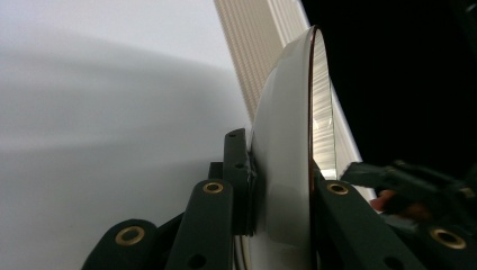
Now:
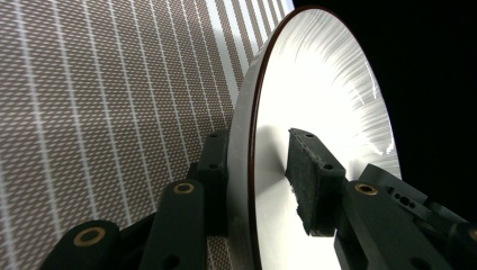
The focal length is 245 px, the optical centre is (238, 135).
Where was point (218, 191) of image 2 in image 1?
on the gripper
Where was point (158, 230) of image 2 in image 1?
on the gripper
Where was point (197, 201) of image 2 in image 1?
on the gripper
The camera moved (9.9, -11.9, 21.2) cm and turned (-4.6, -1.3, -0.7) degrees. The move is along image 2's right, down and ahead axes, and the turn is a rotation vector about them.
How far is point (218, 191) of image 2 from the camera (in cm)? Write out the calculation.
In image 1: it moves with the camera, so can't triangulate
Estimated depth ≈ 7.3 cm
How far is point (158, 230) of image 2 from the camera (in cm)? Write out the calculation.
In image 1: it moves with the camera, so can't triangulate
Estimated depth ≈ 5.3 cm
